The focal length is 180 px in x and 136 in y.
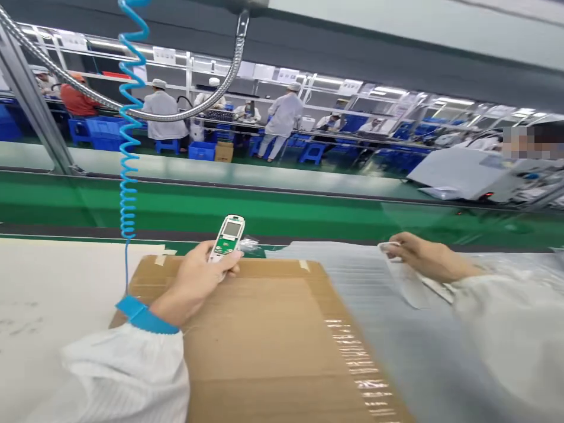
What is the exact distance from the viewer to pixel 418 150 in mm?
7035

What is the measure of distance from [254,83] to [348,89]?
5.531ft

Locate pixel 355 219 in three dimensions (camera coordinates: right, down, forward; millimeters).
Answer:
(487, 73, 1523)

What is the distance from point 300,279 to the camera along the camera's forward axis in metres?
0.377

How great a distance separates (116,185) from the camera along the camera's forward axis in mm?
593

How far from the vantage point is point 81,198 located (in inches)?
21.42

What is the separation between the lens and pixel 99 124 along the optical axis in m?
2.252

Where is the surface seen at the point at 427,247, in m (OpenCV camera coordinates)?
(0.231, 0.079, 0.394)

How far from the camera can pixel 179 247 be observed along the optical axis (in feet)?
1.137

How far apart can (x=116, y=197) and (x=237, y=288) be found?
0.742 meters

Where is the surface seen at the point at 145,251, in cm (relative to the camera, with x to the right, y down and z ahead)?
(-26.7, 10.6, 30.9)

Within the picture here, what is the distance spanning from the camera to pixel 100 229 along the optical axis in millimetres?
536

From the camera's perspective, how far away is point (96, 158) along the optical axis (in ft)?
3.992

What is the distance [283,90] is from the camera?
3223mm
